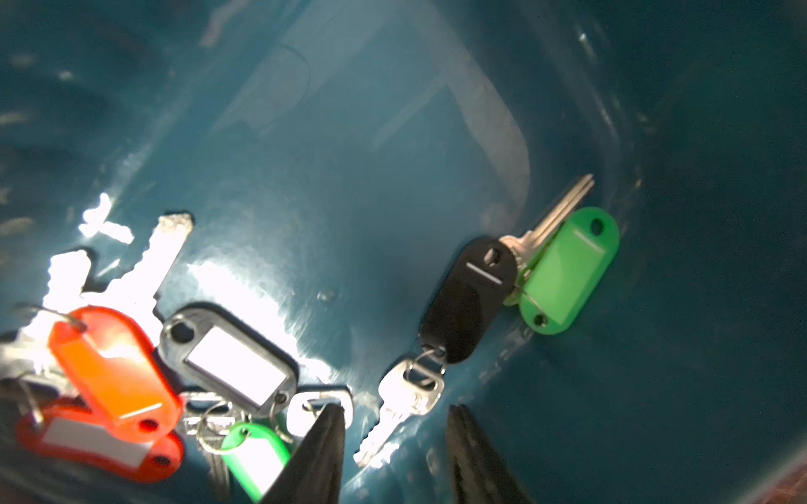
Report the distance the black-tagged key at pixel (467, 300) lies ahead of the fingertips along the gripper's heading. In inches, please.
0.9 in
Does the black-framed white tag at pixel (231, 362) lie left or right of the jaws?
Left
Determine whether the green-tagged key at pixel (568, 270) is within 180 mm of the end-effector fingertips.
Yes
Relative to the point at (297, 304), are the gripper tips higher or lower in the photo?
Lower
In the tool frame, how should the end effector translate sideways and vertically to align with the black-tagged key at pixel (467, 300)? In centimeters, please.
2.6 cm to the right; 2.8 cm up
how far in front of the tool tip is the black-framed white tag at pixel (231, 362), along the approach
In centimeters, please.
0.8 cm
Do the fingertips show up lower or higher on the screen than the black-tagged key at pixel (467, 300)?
Lower
